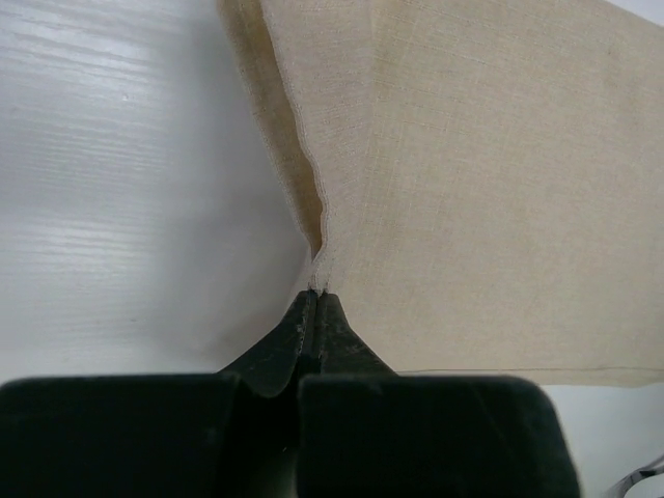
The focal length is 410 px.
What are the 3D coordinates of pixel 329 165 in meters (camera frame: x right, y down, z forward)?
(-0.003, -0.042, 0.193)

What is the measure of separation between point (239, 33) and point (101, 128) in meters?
0.069

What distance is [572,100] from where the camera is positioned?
224 millimetres

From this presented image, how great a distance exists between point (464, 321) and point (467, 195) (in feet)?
0.285

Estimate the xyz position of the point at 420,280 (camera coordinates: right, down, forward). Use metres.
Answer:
(0.051, 0.015, 0.242)

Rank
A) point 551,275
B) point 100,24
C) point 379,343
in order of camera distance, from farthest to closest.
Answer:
point 551,275 → point 100,24 → point 379,343

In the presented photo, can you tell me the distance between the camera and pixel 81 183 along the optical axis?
6.82 inches

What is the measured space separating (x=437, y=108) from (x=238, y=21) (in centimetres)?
10.1

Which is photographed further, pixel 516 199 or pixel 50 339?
pixel 516 199

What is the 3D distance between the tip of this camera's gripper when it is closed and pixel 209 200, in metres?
0.081

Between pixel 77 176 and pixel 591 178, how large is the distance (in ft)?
0.928

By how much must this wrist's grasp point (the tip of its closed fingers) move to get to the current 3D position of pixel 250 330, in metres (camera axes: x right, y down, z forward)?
(-0.017, 0.004, -0.041)

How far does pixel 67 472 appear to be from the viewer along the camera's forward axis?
0.041 meters

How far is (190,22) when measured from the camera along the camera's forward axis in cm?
16.1

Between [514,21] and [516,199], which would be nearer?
[514,21]

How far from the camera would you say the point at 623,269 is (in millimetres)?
298

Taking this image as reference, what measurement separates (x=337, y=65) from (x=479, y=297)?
0.548 feet

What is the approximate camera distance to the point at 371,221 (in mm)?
218

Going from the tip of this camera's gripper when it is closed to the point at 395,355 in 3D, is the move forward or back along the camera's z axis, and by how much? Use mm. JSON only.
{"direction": "back", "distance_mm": 64}

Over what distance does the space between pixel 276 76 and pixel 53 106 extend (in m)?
0.090

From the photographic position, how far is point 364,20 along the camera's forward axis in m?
0.176

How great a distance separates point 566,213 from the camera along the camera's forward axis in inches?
10.10

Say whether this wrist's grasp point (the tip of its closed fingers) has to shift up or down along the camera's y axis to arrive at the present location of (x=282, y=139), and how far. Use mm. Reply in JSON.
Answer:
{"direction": "up", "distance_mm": 69}

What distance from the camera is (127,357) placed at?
0.695 feet

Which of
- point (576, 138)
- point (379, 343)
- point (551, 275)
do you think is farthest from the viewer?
point (551, 275)

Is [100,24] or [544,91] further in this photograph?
[544,91]

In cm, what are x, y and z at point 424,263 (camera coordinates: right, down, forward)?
(5.3, 0.5, 23.7)
